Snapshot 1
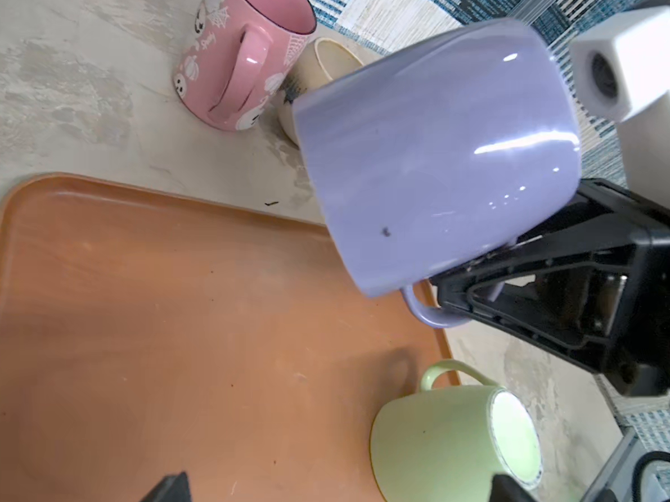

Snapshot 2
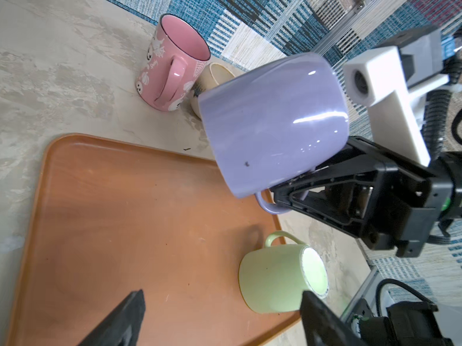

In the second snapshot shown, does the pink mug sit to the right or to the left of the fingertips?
Left
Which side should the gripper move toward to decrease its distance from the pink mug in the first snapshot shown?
Left
